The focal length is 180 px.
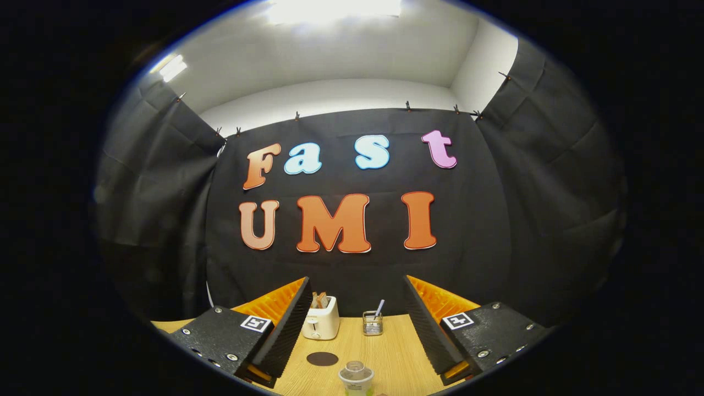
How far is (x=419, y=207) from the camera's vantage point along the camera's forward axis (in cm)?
80.1

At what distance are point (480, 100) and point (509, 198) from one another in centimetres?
153.8

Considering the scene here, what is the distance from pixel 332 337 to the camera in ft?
1.47

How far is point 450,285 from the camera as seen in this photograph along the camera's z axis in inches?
26.78

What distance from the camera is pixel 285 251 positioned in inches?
31.76

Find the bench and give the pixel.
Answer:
(396,352)

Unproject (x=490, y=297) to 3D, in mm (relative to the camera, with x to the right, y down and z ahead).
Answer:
(685, 545, 605)

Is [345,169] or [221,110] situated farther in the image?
[221,110]

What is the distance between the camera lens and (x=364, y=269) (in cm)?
74.3

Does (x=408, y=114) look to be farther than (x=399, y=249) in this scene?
Yes

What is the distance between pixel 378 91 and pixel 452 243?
7.061 ft

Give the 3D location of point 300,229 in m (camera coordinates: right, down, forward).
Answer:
(-0.269, 0.131, 0.829)

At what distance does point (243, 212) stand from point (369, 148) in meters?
0.84

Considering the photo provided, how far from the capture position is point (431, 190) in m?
0.83

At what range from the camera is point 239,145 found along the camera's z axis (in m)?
1.20

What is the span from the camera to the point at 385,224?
79.1 cm

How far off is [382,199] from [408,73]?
2363 millimetres

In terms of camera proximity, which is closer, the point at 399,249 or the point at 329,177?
the point at 399,249
